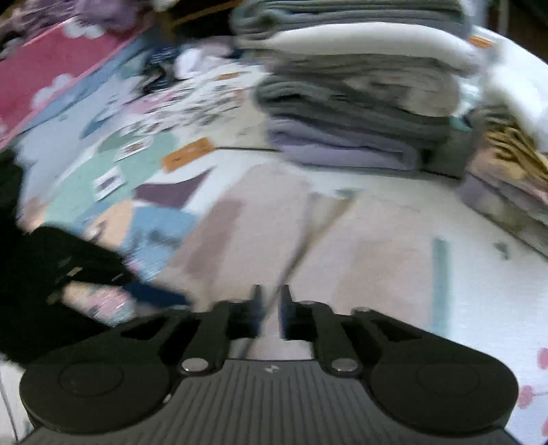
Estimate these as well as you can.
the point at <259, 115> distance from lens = 417 millimetres.
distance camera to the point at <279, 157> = 326 millimetres.
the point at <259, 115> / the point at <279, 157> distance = 143 millimetres.
